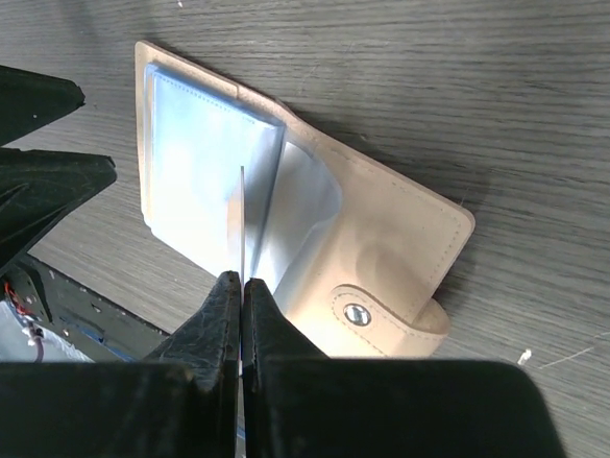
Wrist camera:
Given the point at [138, 335] and the point at [452, 150], the farther one from the lens is the point at [138, 335].
The actual distance between the point at [275, 336] and the point at [138, 335] is close to 30.3 cm.
From the viewpoint of this photo, the point at [417, 269] is 15.5 cm away.
Measured from the camera, the point at [275, 336] is 9.0 cm away.
The segment joining the point at [417, 269] and the point at [452, 150] has a length of 4.0 cm.
Relative to the point at [266, 326], the point at [459, 273] is further back by 7.0 cm.
The point at [580, 309] has a depth from the camera of 14.8 cm.
